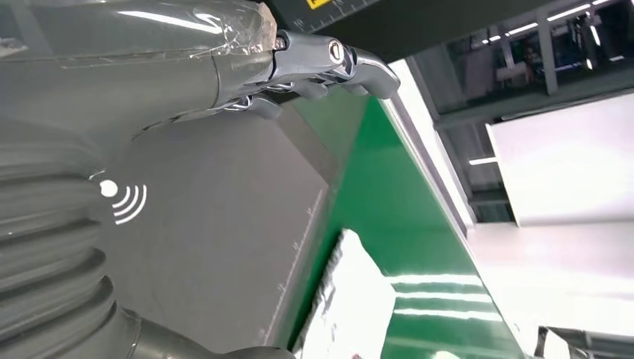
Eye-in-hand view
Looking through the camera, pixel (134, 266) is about 233 mm away.
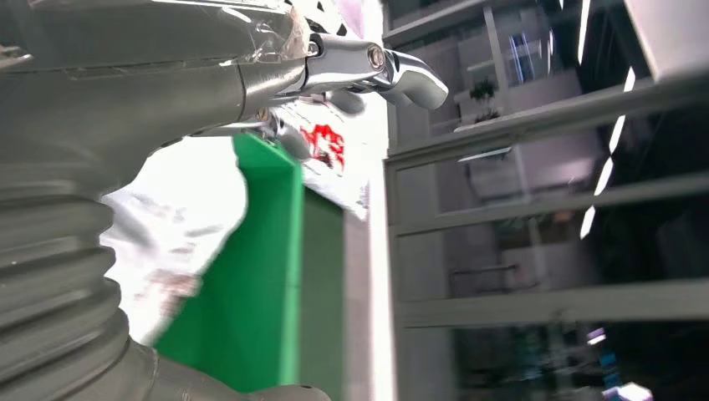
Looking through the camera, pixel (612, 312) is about 2079 mm away.
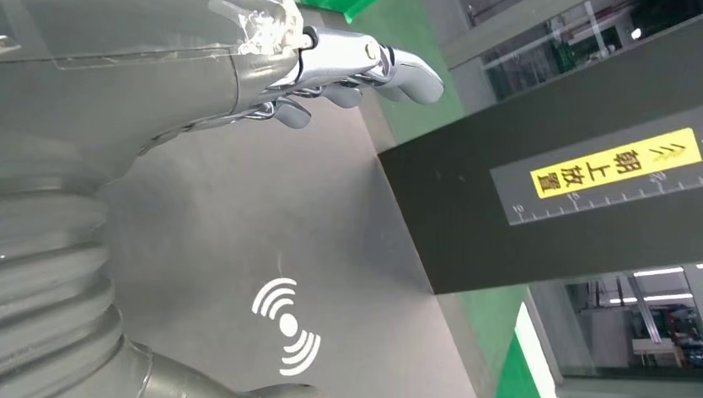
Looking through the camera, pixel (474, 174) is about 299 mm away.
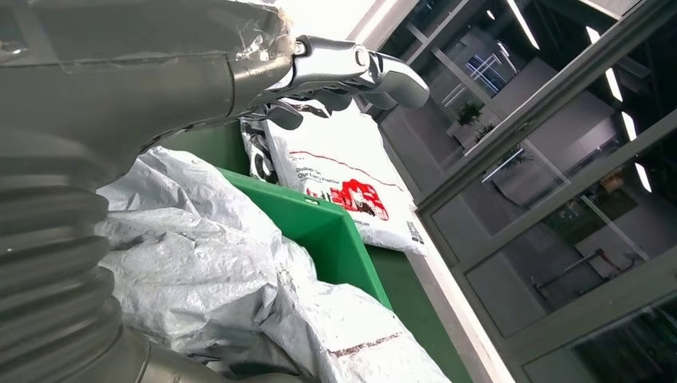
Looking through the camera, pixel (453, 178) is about 2810 mm away.
